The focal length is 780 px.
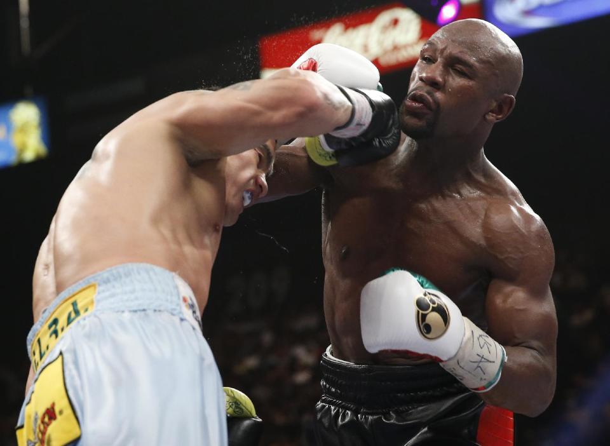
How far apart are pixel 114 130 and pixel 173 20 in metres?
5.03

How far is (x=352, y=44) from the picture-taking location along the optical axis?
5273mm

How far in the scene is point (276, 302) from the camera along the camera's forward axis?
608 centimetres

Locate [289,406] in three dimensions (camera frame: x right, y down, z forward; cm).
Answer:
(-11, 133, 566)

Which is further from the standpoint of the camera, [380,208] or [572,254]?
[572,254]

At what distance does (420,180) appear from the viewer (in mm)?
2453

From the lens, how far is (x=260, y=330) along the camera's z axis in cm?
612

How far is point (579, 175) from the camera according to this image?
4797 mm

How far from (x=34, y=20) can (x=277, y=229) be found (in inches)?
132

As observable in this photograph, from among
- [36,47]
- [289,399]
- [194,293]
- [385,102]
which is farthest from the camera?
[36,47]

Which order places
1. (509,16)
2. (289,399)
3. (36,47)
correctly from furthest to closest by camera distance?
1. (36,47)
2. (289,399)
3. (509,16)

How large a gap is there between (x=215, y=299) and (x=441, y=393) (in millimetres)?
4110

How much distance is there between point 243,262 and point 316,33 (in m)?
1.97

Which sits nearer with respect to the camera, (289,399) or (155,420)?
(155,420)

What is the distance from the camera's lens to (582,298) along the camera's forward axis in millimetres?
4656

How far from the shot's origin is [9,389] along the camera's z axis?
698 cm

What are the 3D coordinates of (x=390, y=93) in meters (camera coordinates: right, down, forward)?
(0.56, -0.84, 5.08)

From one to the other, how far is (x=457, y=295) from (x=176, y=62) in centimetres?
463

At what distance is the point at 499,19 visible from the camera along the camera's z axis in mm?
4691

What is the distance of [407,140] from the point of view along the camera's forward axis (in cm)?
250

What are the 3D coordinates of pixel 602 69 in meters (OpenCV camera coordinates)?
(1.79, -0.92, 4.69)

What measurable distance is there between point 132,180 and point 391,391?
1.13m

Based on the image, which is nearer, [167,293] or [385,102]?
[167,293]
